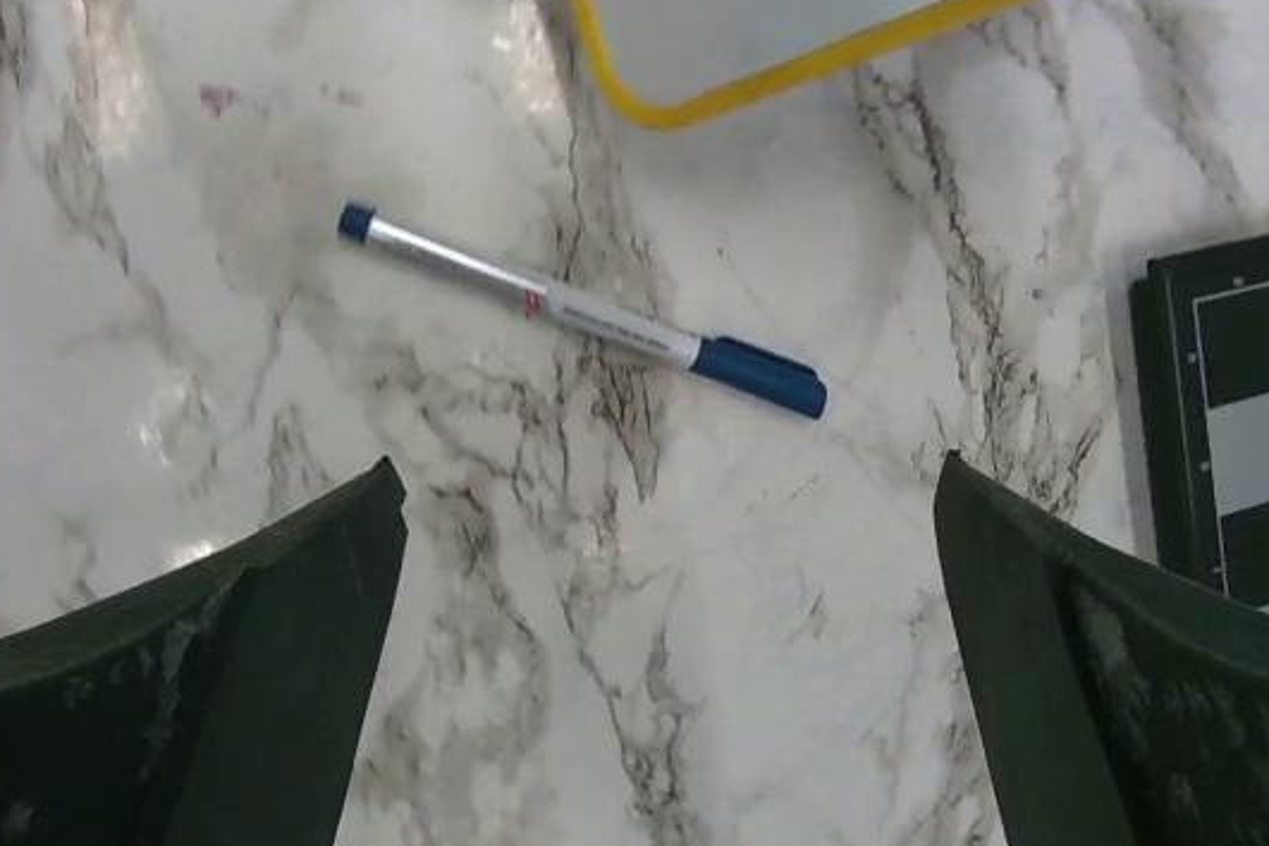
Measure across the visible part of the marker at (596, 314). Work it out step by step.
Real size ≈ 14.0 cm
Edge pixels: (341, 222), (826, 397)
Size in the image = √((826 - 341)² + (397 - 222)²) = 516 px
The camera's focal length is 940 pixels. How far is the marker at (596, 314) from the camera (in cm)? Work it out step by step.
Distance = focal length × real size / size in the image = 940 × 14.0 / 516 = 25.5 cm
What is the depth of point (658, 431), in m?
0.271
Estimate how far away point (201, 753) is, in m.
0.089
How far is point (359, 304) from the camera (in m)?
0.247
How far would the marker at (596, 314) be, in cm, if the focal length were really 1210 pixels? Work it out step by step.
Distance = focal length × real size / size in the image = 1210 × 14.0 / 516 = 32.8 cm
